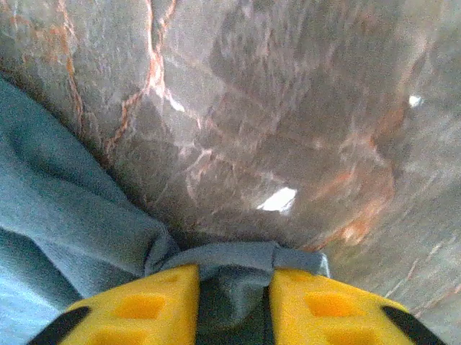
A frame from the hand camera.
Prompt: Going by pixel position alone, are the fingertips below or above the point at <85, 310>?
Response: above

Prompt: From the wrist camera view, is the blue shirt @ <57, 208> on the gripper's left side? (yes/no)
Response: yes

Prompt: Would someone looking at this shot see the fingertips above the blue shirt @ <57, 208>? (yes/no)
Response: no

